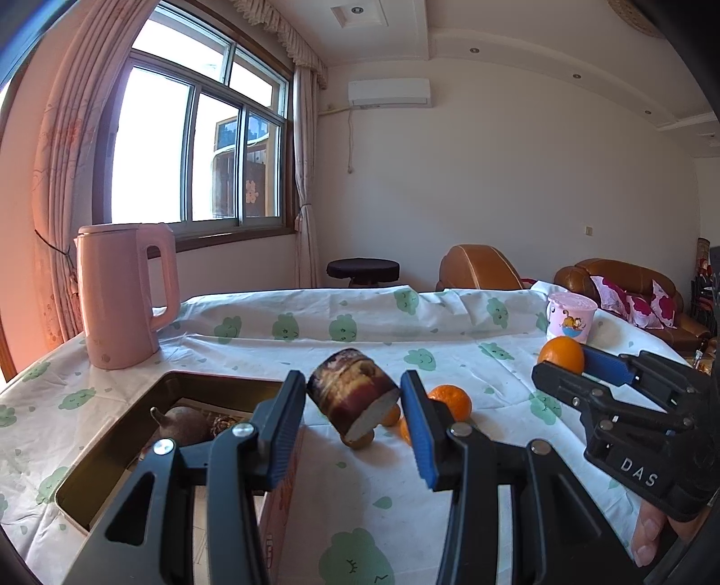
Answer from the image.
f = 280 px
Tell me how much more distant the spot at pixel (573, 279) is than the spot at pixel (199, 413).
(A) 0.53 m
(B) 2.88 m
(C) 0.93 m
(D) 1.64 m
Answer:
(D)
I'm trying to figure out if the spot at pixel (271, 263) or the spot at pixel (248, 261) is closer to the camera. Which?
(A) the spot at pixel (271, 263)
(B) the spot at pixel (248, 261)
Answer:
(B)
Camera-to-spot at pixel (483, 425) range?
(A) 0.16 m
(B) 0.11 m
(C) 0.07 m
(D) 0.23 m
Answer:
(D)
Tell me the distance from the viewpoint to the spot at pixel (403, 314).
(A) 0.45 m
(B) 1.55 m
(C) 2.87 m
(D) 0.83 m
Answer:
(A)
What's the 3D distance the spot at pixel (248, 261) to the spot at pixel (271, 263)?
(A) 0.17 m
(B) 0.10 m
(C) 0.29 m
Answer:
(C)
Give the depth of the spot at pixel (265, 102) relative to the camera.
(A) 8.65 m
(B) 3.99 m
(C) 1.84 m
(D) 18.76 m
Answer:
(C)
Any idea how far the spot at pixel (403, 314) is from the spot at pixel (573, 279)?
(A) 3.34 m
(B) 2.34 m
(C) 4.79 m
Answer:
(B)
